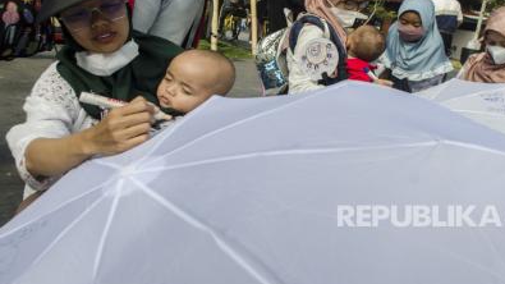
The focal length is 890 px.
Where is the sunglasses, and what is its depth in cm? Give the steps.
Position in the image: (87, 13)
Edges: (63, 21), (124, 7)
Span in the image = √((124 − 63)² + (21 − 7)²) = 63 px
Real span ≈ 13.3 cm
Distance = focal length × real span ÷ span in the image = 890 × 13.3 ÷ 63 = 187.9 cm
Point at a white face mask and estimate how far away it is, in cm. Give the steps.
Position in the image: (108, 60)
Edges: (78, 65), (137, 53)
Span in the image = √((137 − 78)² + (65 − 53)²) = 60 px
Real span ≈ 13.2 cm
Distance = focal length × real span ÷ span in the image = 890 × 13.2 ÷ 60 = 195.8 cm
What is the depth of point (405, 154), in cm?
136.1
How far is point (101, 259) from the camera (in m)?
1.306
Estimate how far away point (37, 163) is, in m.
1.693
